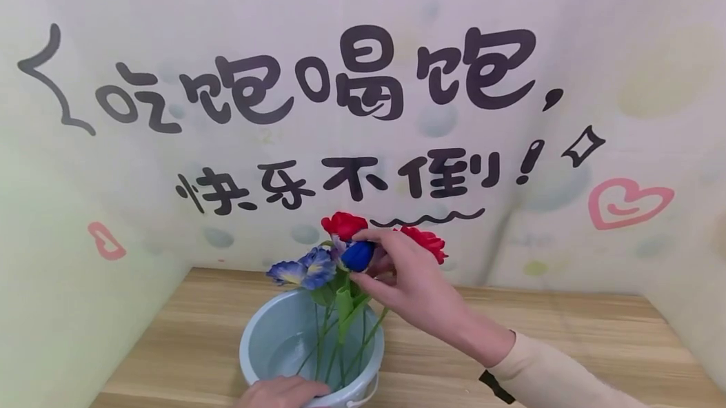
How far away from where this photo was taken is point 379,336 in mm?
453

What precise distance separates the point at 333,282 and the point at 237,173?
0.843ft

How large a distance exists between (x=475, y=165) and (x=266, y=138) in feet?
1.074

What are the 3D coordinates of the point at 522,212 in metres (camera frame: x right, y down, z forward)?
(0.290, 0.018, 0.610)

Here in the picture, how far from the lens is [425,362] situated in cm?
57.7

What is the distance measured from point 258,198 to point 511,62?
0.451m

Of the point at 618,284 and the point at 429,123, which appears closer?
the point at 429,123

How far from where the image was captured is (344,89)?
0.464 meters

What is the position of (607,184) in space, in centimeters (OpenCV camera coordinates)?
(40.7, -3.6, 56.4)

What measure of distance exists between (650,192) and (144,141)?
83.0 centimetres

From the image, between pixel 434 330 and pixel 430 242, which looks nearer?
pixel 434 330

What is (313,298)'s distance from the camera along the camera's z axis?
50.0 cm

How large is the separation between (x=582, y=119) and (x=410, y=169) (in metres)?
0.257

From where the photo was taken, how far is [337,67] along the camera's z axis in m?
0.447

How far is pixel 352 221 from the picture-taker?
21.41 inches

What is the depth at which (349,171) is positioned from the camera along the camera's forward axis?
55.4 centimetres

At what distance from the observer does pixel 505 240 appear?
2.127 feet

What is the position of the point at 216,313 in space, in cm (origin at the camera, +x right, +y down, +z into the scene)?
(-29.2, 24.2, 64.0)

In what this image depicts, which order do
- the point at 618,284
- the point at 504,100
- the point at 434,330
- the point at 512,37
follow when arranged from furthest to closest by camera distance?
the point at 618,284 > the point at 504,100 > the point at 512,37 > the point at 434,330

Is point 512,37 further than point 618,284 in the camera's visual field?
No

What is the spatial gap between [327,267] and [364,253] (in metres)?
0.125

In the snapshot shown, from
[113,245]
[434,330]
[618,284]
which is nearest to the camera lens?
[434,330]

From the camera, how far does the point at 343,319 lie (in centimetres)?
41.6
